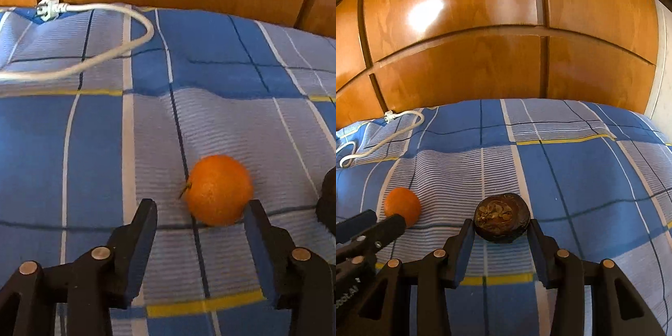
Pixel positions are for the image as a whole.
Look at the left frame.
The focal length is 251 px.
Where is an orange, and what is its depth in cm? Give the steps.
Location: (219, 190)
Endpoints: (203, 225), (234, 158)
Apparent size = sqrt((234 - 203)**2 + (225 - 158)**2) = 74 px
Actual size ~ 4.0 cm
Distance = focal length * actual size / apparent size = 251 * 4.0 / 74 = 13.6 cm
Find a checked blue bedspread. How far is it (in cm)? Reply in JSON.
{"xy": [39, 149], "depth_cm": 13.9}
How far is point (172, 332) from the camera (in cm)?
9.8
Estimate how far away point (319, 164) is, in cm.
18.2
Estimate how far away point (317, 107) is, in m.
0.23
